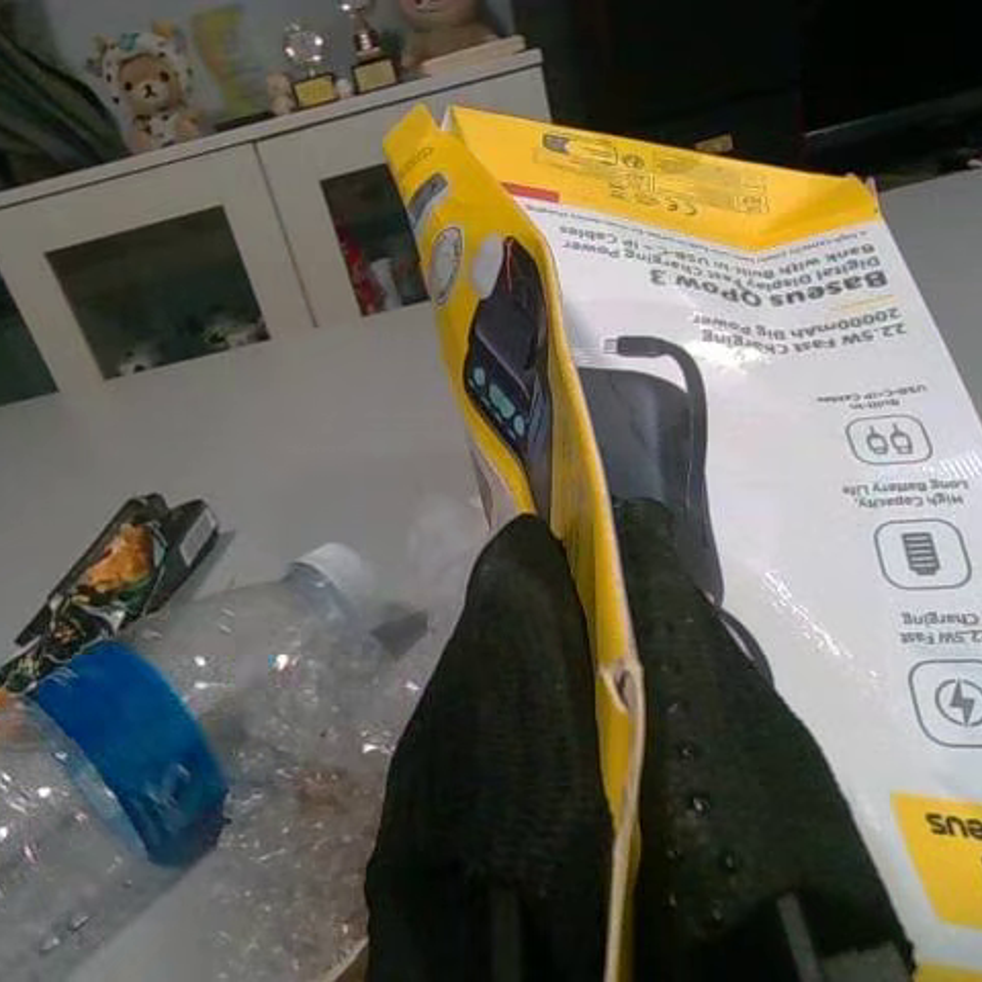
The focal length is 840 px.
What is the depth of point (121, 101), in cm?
122.0
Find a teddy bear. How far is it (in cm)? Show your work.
Location: (144, 70)
Edges: (110, 97), (192, 77)
Size in pixels = sqrt((192 - 110)^2 + (97 - 77)^2) = 84 px
Actual size ≈ 12.3 cm
Depth = focal length * actual size / size in pixels = 840 * 12.3 / 84 = 123.0 cm
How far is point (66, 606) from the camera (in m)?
0.295
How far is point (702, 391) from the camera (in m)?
0.139
